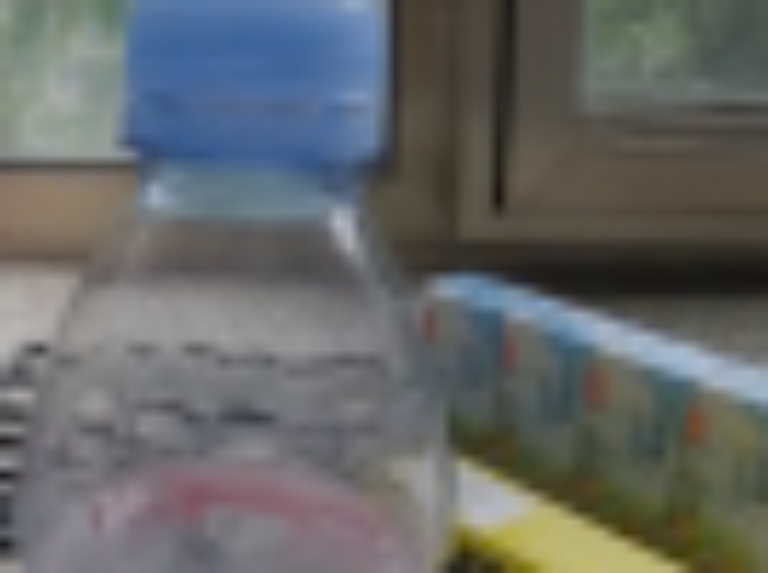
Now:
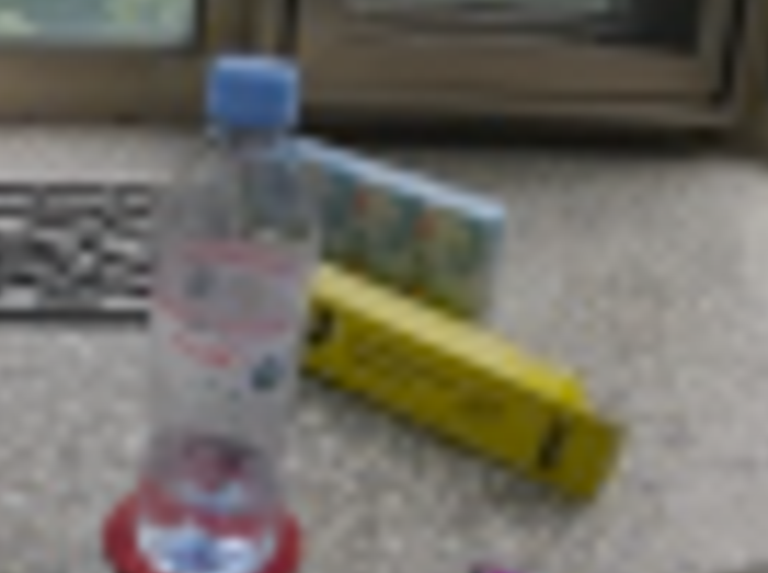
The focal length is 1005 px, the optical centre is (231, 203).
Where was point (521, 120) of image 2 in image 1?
out of view
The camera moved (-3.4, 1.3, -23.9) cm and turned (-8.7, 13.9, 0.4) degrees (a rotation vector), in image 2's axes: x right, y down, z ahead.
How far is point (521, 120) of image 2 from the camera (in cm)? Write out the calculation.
Same point in image 1: out of view, so can't triangulate
Estimated depth ≈ 105.8 cm
